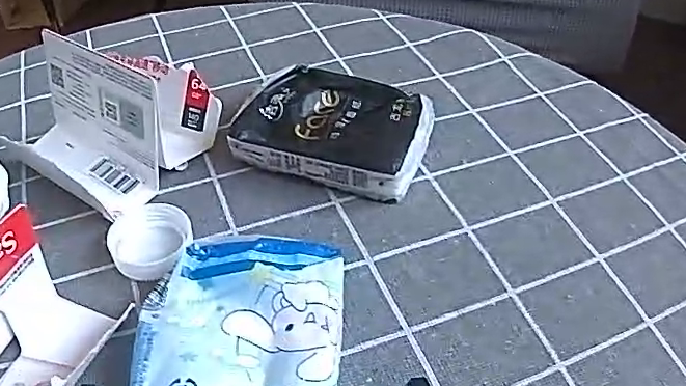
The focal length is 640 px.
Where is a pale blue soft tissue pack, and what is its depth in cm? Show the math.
Pixel: (244, 358)
Edges: (135, 336), (340, 359)
Size in pixels = sqrt((340 - 135)**2 + (359 - 336)**2) = 206 px
Real size ~ 6.1 cm
Distance = focal length * real size / size in pixels = 640 * 6.1 / 206 = 19.0 cm
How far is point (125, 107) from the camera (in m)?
0.243
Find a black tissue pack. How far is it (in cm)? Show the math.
Pixel: (332, 135)
Edges: (243, 104), (424, 155)
Size in pixels = sqrt((424 - 243)**2 + (155 - 104)**2) = 188 px
Real size ~ 7.6 cm
Distance = focal length * real size / size in pixels = 640 * 7.6 / 188 = 25.9 cm
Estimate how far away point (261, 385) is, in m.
0.175
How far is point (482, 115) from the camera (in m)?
0.276
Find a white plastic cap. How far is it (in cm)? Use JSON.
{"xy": [151, 239], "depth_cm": 23.7}
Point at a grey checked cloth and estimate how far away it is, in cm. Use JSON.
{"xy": [566, 254], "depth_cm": 21.3}
